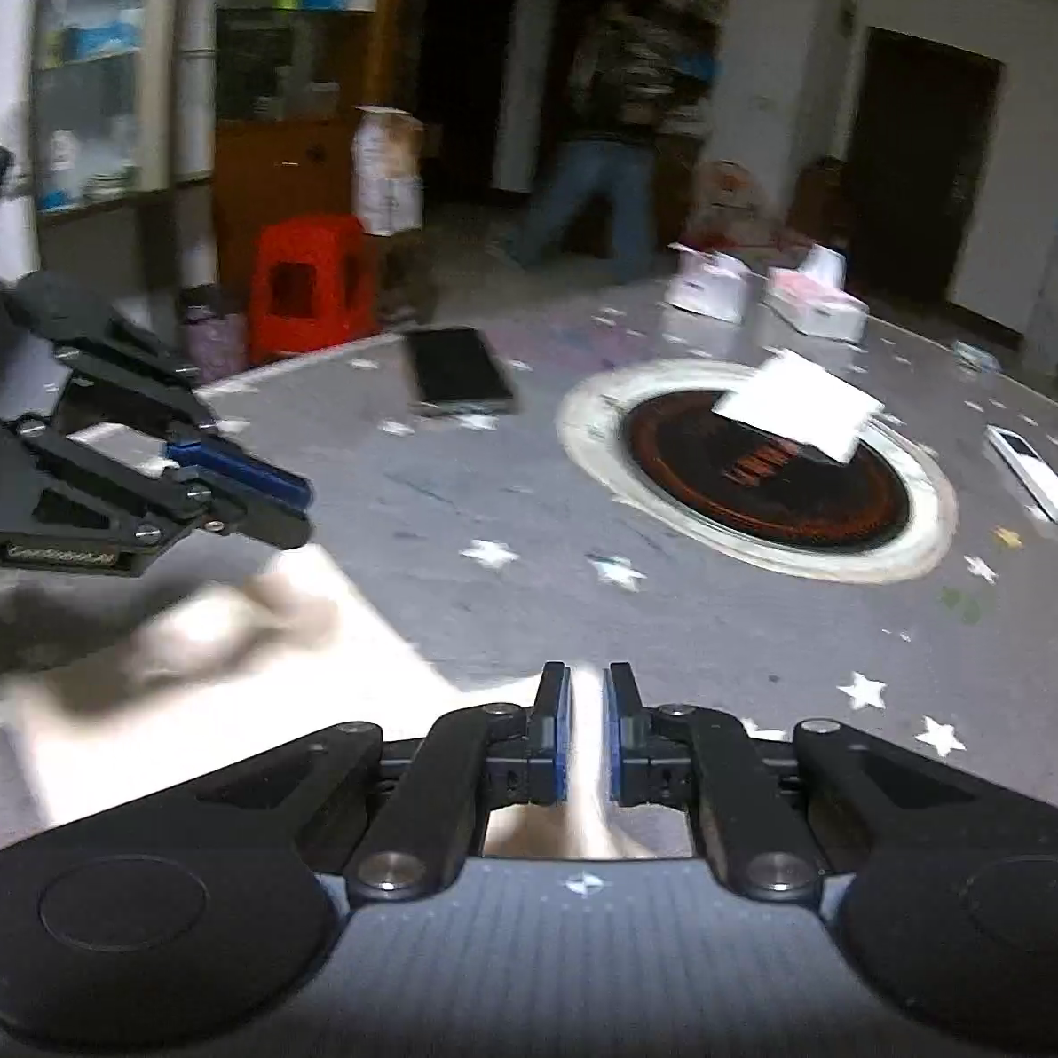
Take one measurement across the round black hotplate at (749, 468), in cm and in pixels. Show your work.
Actual span ≈ 22.7 cm
Endpoints: (621, 422), (906, 525)
Span in the image = √((906 − 621)² + (525 − 422)²) = 303 px
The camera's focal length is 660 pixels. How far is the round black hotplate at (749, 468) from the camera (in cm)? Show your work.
Depth = focal length × actual span ÷ span in the image = 660 × 22.7 ÷ 303 = 49.4 cm
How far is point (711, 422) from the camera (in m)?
0.53
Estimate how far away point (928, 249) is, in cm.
393.7
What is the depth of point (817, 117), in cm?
363.0
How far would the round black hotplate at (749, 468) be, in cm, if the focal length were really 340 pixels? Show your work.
Depth = focal length × actual span ÷ span in the image = 340 × 22.7 ÷ 303 = 25.5 cm
